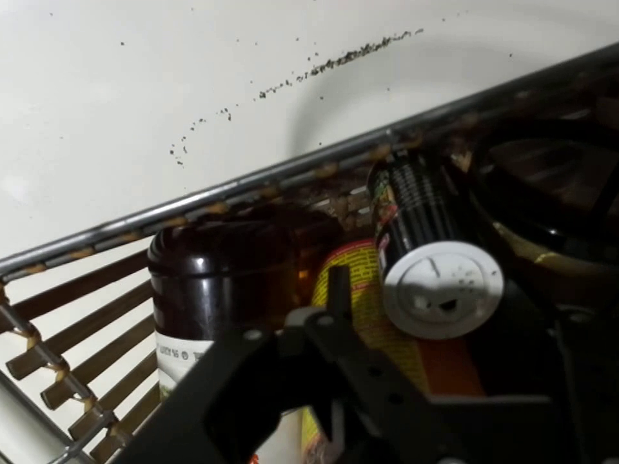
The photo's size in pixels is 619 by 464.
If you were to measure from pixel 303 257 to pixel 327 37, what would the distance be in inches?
3.97

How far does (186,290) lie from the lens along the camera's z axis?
19.7cm

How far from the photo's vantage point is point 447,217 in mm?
155

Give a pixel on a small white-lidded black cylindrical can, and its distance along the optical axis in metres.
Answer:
(434, 247), 0.147 metres

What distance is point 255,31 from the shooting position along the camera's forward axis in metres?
0.213

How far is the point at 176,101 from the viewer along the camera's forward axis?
229mm

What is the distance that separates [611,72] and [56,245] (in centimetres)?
17.8

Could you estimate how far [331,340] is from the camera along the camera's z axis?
0.113 m

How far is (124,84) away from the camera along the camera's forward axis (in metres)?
0.226

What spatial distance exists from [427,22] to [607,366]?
0.168m

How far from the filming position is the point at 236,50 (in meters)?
0.217

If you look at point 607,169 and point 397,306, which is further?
point 607,169

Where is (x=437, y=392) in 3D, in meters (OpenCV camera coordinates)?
(0.042, 0.053, 0.154)

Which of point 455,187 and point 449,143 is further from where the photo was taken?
point 449,143

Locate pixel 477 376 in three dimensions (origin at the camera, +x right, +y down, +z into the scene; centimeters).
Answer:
(6.2, 5.4, 17.2)

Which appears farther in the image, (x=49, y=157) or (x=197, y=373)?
(x=49, y=157)

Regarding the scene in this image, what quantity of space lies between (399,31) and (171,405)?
0.601 ft

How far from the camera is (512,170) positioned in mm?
238
